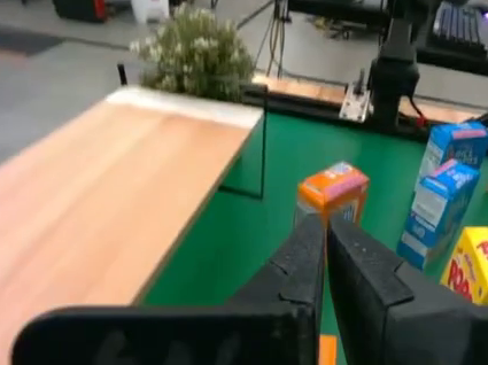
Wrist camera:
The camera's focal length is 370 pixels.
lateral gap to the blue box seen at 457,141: right: 21.2 cm
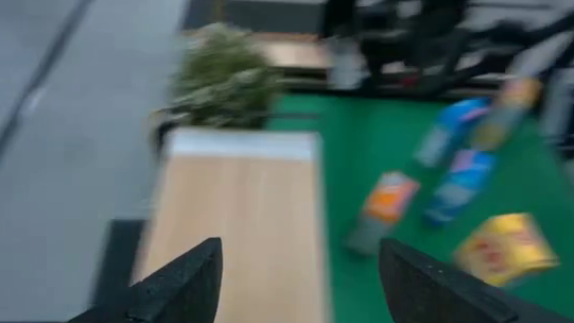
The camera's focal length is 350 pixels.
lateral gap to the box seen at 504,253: right: 29.0 cm
